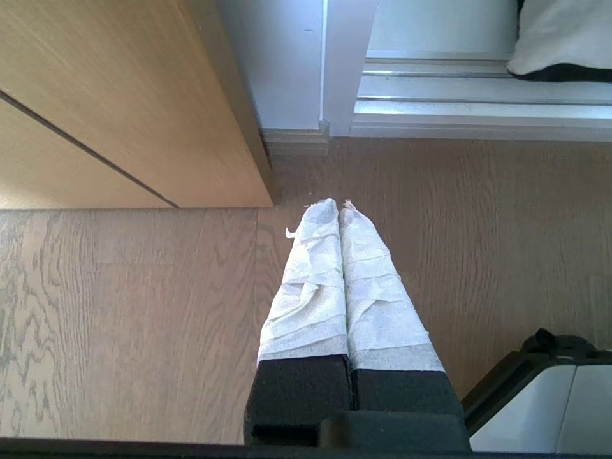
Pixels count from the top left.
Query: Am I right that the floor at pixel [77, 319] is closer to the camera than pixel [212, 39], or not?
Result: no
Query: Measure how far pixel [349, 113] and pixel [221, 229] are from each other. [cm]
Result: Roughly 26.6 cm in a straight line.
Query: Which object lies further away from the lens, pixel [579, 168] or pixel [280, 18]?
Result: Pixel [579, 168] lies farther out.
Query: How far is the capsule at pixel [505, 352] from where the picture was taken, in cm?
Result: I can't answer that: there isn't a capsule in the photo.
